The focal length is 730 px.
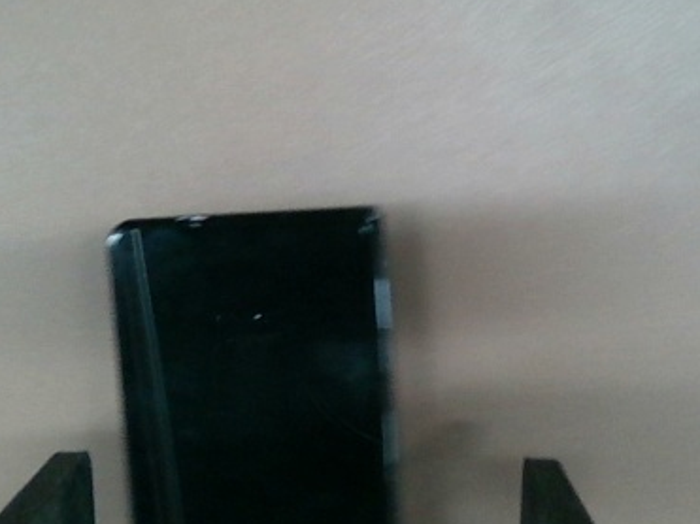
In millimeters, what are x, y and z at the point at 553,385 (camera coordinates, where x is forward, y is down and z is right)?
(186, 31, 52)

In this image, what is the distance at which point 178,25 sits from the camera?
187mm

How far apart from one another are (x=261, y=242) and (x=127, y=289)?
36mm

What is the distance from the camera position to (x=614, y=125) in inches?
6.86

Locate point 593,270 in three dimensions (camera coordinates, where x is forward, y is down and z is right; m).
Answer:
(0.181, 0.002, 0.060)

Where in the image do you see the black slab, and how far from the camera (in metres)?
(257,423), 0.180 metres

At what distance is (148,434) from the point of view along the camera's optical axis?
0.607 ft

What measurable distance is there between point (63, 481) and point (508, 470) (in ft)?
0.355

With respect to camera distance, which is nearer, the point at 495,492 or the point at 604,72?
the point at 604,72

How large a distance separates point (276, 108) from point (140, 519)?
0.109 meters

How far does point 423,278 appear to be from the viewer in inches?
7.37

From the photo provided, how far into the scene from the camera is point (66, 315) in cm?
20.4

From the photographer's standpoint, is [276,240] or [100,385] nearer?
[276,240]

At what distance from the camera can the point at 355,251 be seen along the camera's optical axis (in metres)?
0.170

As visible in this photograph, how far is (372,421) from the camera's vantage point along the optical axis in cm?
17.5

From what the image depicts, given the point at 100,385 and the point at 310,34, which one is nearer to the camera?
the point at 310,34

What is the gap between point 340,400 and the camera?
176 millimetres

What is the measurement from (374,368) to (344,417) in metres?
0.014
